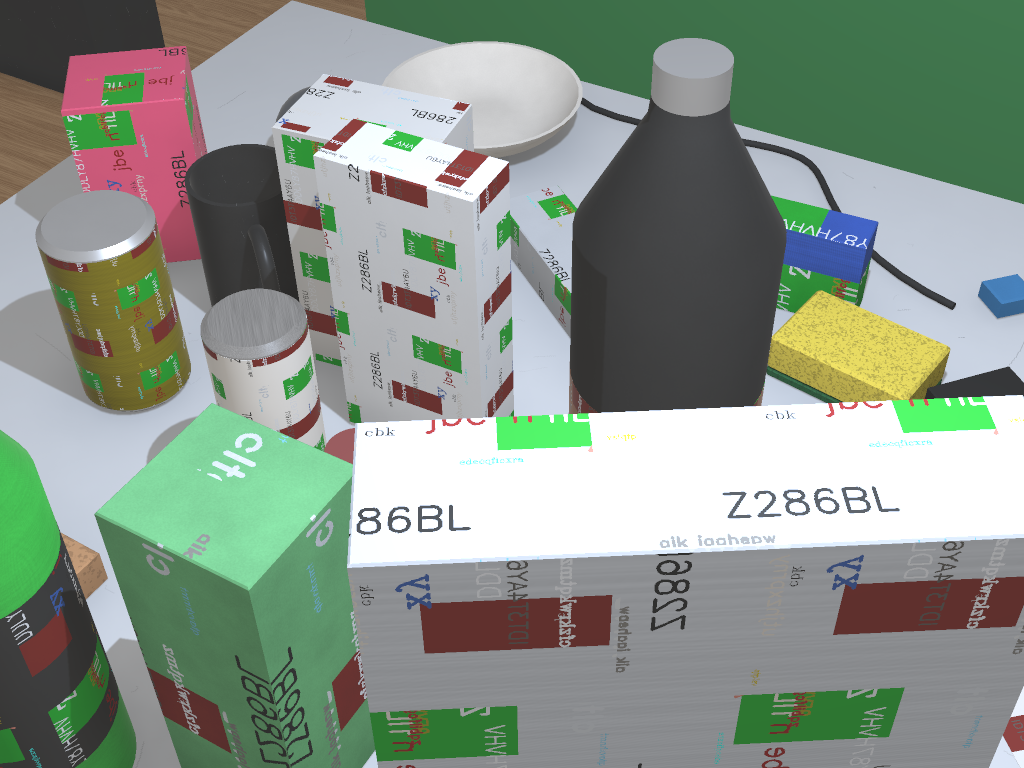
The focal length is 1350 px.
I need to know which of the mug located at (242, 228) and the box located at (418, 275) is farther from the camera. the mug
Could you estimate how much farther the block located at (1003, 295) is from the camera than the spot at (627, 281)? around 33.2 centimetres
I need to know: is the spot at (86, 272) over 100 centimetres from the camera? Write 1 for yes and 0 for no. 0
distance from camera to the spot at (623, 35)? around 118.9 centimetres
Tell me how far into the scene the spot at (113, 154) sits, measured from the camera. around 85.8 centimetres
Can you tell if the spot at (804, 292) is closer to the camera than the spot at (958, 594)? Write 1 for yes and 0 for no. 0
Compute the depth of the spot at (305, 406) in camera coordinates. around 69.4 centimetres
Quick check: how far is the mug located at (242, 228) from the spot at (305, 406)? around 16.4 centimetres
